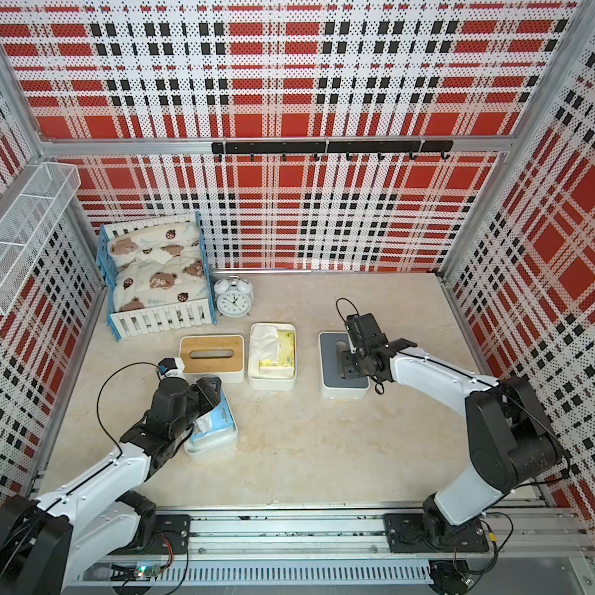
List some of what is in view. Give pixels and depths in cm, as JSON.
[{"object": "bear print bedding", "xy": [154, 267], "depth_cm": 113.3}, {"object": "white alarm clock", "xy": [235, 295], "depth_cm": 106.1}, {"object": "blue white toy crib", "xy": [156, 277], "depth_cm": 109.1}]
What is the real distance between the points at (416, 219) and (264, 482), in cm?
87.3
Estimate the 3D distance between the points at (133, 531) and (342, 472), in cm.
45.8
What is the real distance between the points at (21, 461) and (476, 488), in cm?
94.7
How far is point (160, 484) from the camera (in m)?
0.818
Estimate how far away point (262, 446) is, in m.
0.871
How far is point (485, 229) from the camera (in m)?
1.078
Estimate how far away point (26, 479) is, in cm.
87.1
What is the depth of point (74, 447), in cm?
86.2
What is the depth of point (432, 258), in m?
1.231
